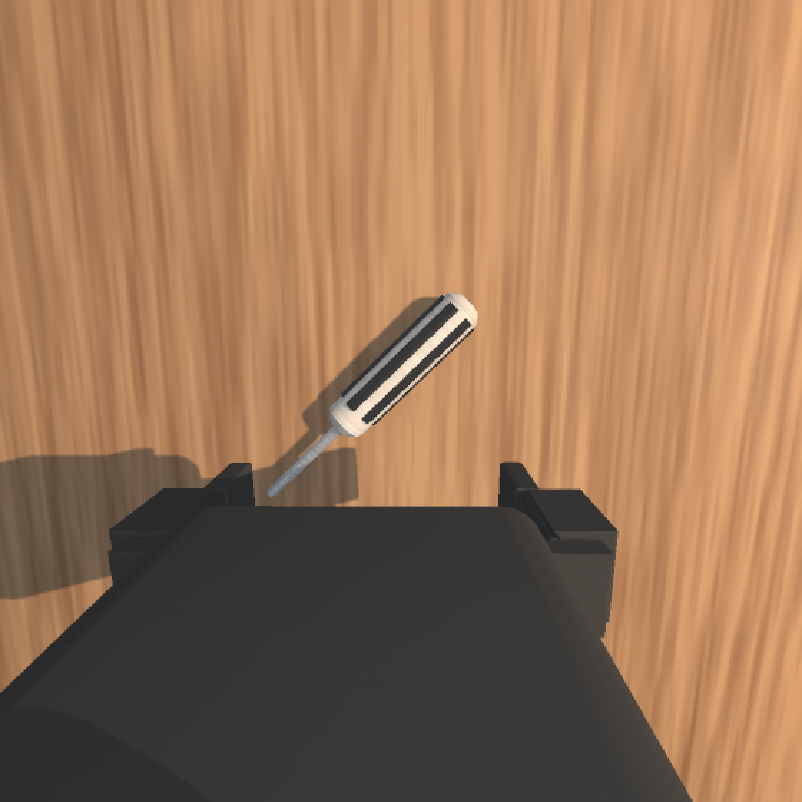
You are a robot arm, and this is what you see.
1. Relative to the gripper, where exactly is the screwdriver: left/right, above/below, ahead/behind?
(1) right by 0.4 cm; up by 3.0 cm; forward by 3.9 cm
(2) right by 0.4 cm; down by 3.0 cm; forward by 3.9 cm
1
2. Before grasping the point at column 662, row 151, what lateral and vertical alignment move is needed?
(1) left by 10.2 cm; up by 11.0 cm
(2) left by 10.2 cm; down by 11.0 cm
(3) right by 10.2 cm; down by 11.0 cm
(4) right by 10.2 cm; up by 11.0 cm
4
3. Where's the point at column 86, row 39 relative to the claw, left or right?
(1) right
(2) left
2
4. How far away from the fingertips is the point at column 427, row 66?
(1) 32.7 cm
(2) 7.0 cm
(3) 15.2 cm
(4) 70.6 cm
3
